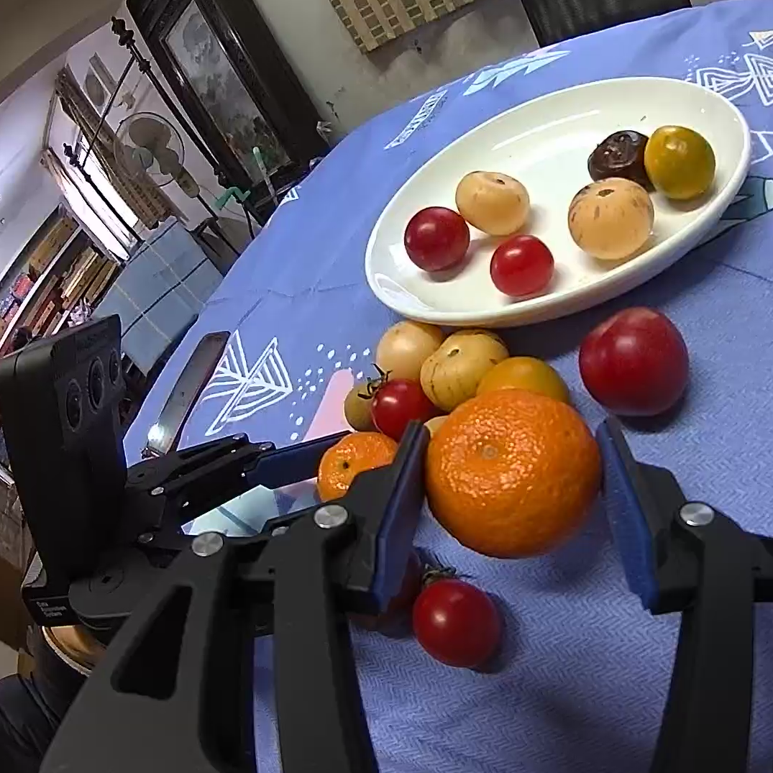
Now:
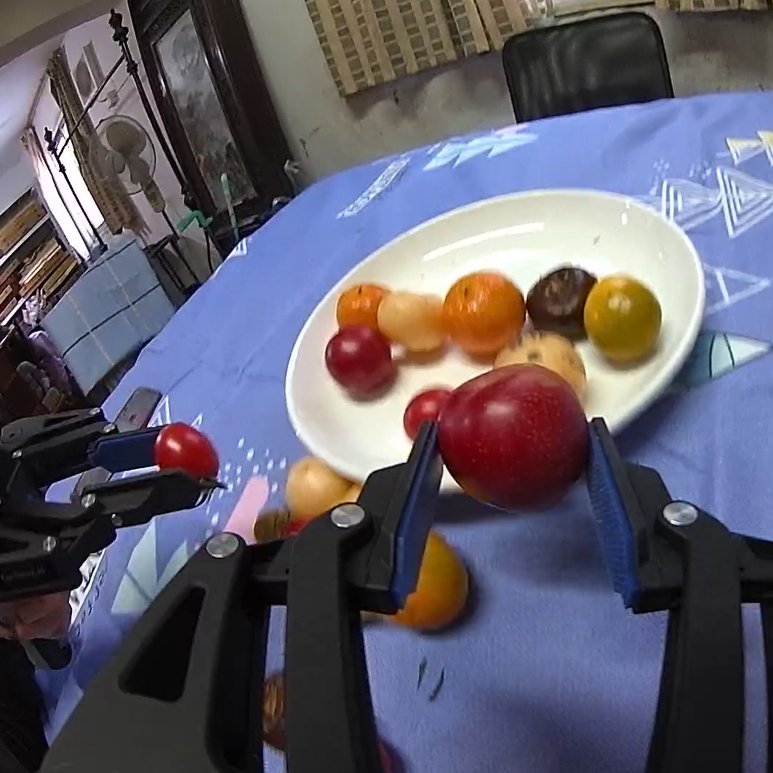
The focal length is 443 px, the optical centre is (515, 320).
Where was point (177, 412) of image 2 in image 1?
[249, 342]
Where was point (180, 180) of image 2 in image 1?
[211, 162]
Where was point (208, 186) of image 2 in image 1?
[240, 162]
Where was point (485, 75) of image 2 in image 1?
[503, 13]
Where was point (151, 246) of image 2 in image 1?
[190, 231]
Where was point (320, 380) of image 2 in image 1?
[400, 268]
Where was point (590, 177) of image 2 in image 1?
[627, 76]
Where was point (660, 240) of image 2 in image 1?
[703, 103]
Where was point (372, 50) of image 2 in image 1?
[388, 5]
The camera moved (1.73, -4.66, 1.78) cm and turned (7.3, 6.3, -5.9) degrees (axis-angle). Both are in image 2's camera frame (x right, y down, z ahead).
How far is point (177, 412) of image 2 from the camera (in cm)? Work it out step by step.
Match in image 1: (249, 342)
Lens distortion: too large to triangulate
Estimated depth ≈ 30.8 cm
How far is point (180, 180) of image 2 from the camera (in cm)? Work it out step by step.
Match in image 1: (211, 162)
Lens distortion: too large to triangulate
Estimated depth ≈ 152.1 cm
